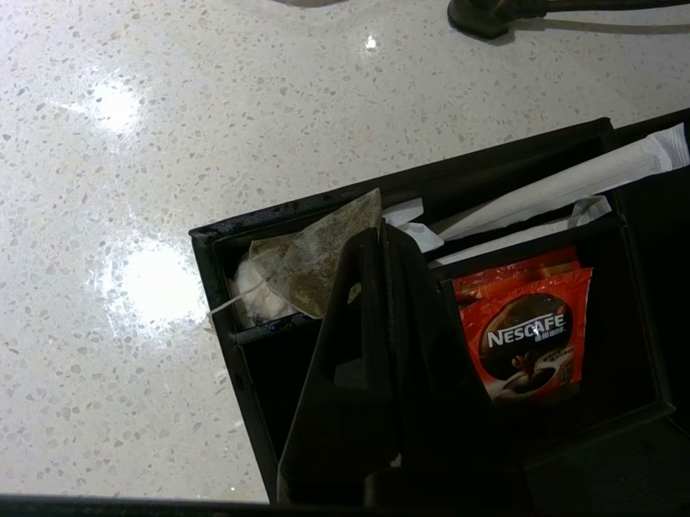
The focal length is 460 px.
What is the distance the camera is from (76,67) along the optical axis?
24.6cm

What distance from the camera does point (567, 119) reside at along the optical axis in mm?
281

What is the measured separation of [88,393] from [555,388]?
220mm

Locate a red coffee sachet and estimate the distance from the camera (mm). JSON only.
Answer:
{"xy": [527, 333], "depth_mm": 199}

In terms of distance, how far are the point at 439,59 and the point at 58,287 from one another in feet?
0.79

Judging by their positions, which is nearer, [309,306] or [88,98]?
[309,306]

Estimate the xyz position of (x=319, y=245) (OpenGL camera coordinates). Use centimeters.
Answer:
(-0.8, 0.4, -14.8)

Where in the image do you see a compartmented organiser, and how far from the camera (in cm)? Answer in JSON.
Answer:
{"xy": [226, 250], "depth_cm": 15.2}

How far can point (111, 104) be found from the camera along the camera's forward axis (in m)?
0.24

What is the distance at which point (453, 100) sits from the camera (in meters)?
0.28

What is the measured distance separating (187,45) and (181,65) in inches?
0.50

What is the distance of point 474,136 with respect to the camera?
273mm

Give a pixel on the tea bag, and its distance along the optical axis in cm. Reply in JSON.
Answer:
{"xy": [310, 261], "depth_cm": 14.7}

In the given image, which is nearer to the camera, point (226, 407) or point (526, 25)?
point (226, 407)

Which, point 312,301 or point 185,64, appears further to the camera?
point 185,64

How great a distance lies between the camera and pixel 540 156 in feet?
0.57

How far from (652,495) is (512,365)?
0.348 ft

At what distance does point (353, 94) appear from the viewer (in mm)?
266

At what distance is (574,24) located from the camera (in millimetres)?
289

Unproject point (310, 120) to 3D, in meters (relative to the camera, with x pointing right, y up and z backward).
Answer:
(-0.020, 0.076, -0.259)
